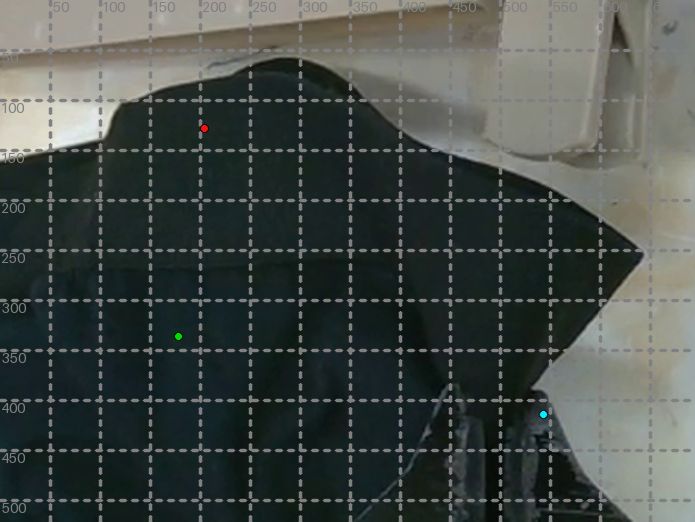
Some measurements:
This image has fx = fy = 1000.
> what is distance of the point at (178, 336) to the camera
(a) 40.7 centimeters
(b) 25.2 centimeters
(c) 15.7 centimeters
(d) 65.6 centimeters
(b) 25.2 centimeters
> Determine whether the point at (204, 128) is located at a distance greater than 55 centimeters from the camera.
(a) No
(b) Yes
(a) No
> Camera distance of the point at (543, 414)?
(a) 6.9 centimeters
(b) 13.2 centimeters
(b) 13.2 centimeters
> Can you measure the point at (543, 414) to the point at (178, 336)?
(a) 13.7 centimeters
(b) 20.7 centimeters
(a) 13.7 centimeters
